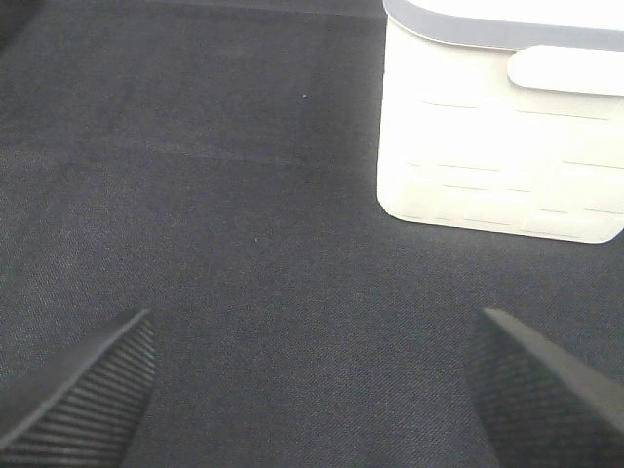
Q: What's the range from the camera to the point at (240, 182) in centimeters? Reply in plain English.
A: Maybe 48.3 centimetres.
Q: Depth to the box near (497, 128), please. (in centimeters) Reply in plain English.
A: Roughly 33.8 centimetres from the viewpoint.
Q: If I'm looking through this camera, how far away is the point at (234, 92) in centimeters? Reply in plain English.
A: It's 57.2 centimetres away.
